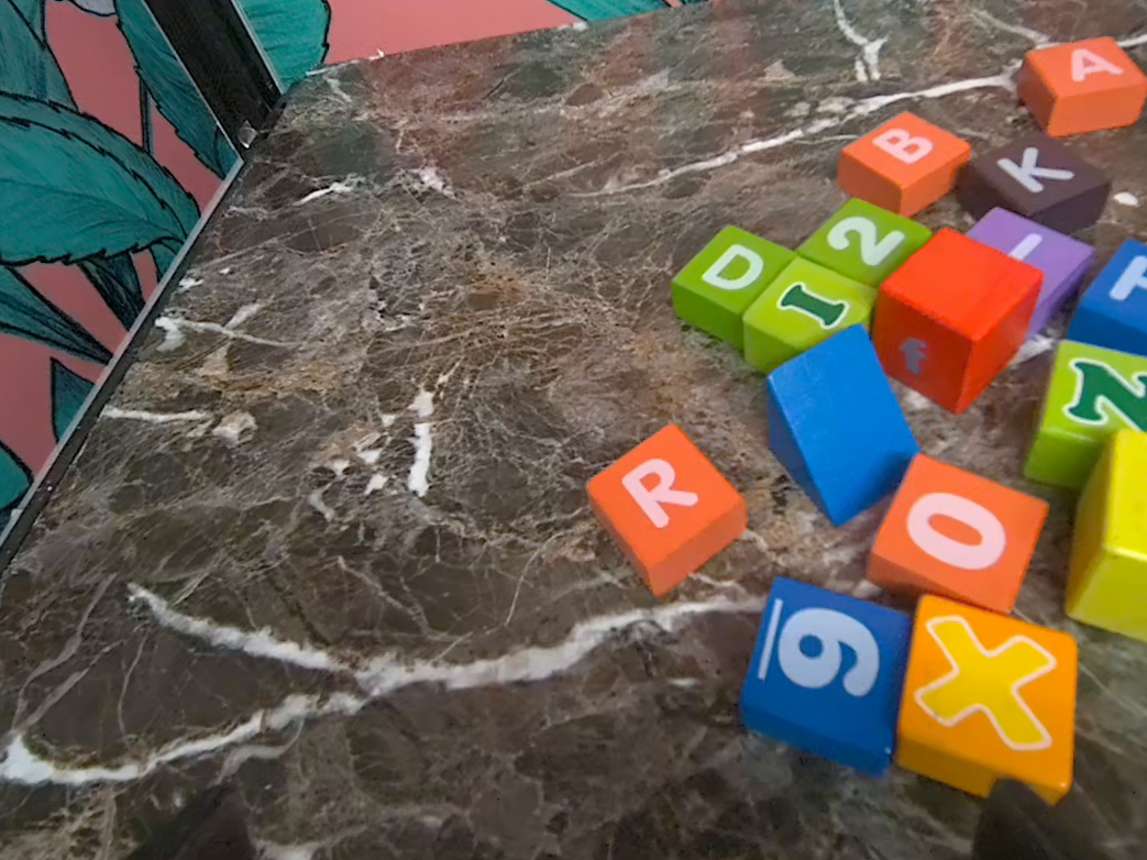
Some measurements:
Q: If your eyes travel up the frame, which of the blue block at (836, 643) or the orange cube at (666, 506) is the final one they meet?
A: the orange cube
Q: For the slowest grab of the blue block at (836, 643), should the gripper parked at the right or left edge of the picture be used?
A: left
